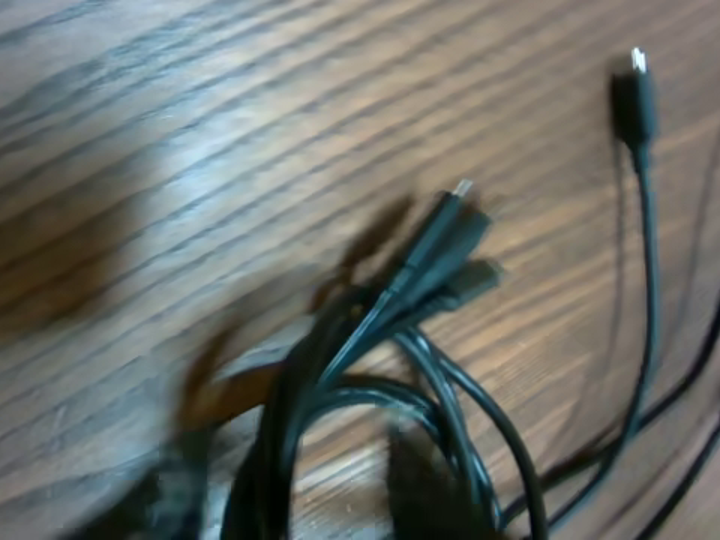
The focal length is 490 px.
In order to align with the silver connector at (x=638, y=57), should the arm translate left or right?
Right, judging by the image.
gripper pushed 20cm where it points... still short of the silver connector at (x=638, y=57)?
No
How far is the silver connector at (x=638, y=57) displaced vertically from the end effector's aim, in the end effector frame? Round it.
About 6cm up.
